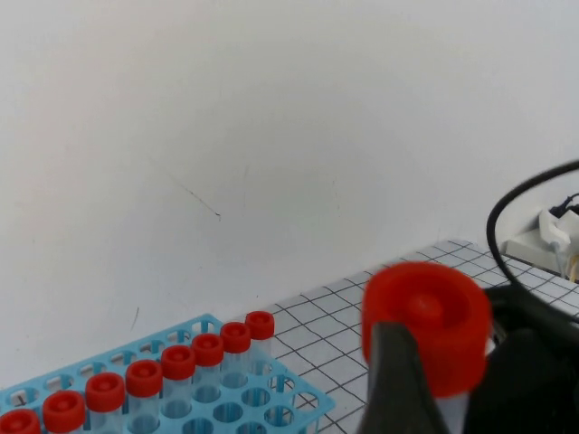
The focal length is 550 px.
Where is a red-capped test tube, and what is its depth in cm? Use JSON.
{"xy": [105, 388], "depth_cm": 41.8}
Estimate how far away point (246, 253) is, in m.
0.700
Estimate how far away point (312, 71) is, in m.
0.660
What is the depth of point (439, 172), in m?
0.915
